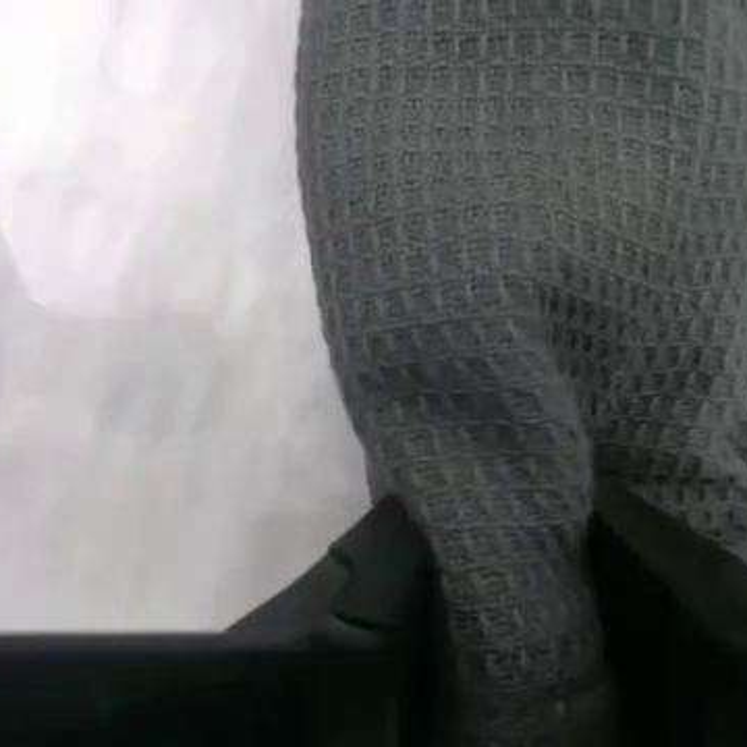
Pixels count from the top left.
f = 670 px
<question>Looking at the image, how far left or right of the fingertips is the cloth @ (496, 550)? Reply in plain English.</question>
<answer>0.4 cm to the left, roughly.</answer>
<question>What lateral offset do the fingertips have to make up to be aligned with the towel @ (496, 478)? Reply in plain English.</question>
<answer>0.4 cm to the left, more or less.</answer>
